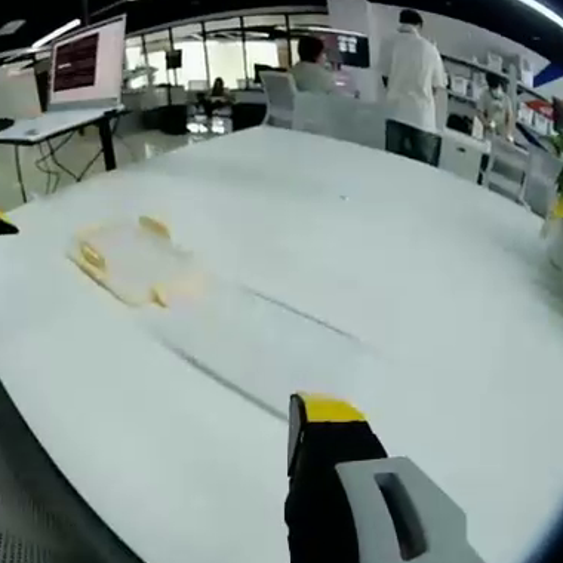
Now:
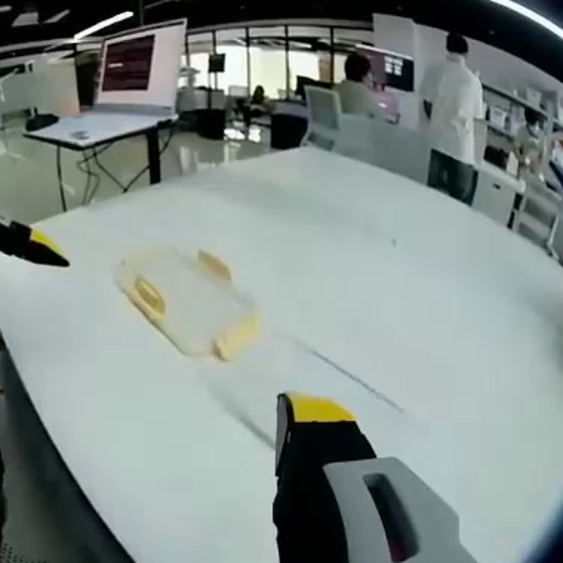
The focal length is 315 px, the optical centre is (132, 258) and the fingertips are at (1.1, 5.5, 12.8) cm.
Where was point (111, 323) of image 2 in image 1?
[60, 289]
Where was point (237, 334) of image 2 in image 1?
[177, 283]
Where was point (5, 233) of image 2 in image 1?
out of view
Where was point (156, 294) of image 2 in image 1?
[98, 255]
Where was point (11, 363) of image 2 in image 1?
out of view
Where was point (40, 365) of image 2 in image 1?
[3, 340]
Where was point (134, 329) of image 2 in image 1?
[80, 290]
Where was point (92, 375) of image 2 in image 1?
[42, 332]
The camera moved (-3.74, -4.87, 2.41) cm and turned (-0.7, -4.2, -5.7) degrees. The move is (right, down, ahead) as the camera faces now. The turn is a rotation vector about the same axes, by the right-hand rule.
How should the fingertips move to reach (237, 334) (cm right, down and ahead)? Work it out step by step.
Same point in image 1: (177, 283)
Lens distortion: too large to triangulate
Depth: about 30.4 cm
Right of the camera: about 10.7 cm
Down from the camera: about 7.8 cm
Offset = (right, down, depth) - fingertips = (10.7, 7.8, 30.4) - (1.1, 5.5, 12.8) = (9.6, 2.3, 17.6) cm
Between the fingers? no
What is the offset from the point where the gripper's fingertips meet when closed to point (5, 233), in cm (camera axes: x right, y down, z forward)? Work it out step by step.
Same point in image 1: out of view, so can't triangulate
Depth: about 26.6 cm
Right of the camera: about -11.5 cm
Down from the camera: about -2.3 cm
Offset = (right, down, depth) - fingertips = (-11.5, -2.3, 26.6) - (1.1, 5.5, 12.8) = (-12.6, -7.8, 13.8) cm
Between the fingers? no
